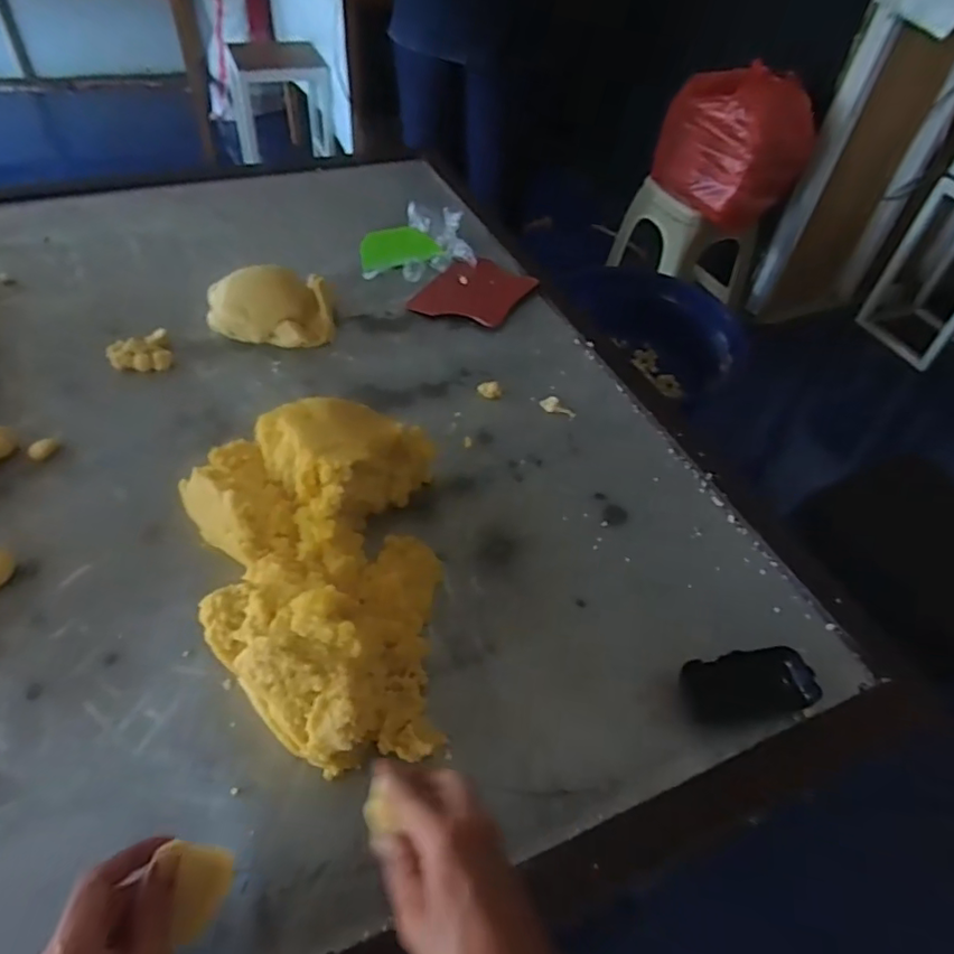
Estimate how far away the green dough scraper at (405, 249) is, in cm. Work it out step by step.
Edges: (360, 262), (437, 244)
Physical span ≈ 12.2 cm
Span in pixels = √((437 − 360)² + (262 − 244)²) = 79 px
Focal length ≈ 640 px
Distance = focal length × physical span ÷ span in pixels = 640 × 12.2 ÷ 79 = 98.8 cm
